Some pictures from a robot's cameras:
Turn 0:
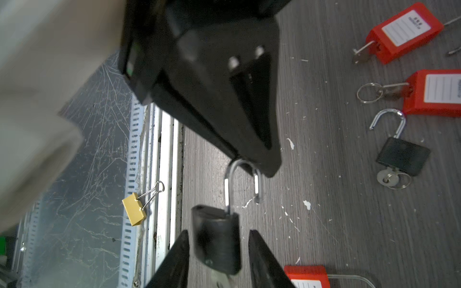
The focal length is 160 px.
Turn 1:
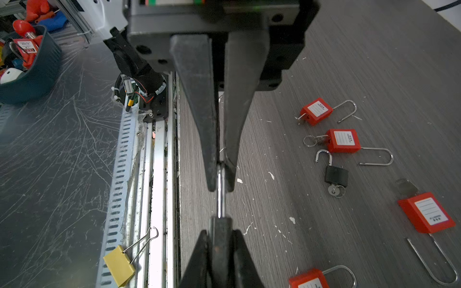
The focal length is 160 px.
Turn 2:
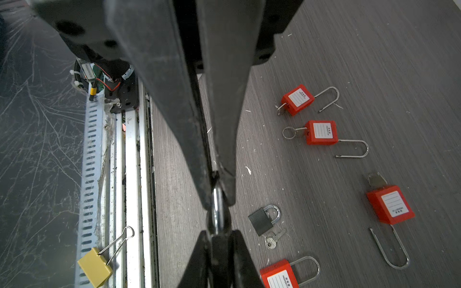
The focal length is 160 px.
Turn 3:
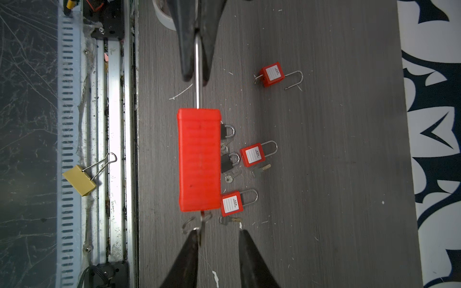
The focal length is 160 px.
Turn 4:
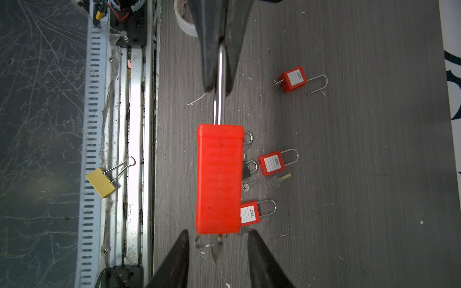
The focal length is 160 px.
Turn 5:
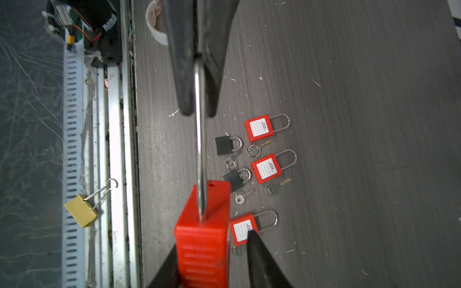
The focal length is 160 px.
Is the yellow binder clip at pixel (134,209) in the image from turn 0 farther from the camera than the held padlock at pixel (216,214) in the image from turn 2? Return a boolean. True
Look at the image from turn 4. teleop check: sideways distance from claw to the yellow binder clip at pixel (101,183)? Left 22 centimeters
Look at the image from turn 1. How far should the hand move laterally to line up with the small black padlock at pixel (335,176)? Right 20 centimeters
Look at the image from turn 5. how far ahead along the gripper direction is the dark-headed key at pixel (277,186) 18 centimeters
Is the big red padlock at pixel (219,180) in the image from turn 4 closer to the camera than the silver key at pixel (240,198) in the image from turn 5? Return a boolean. True
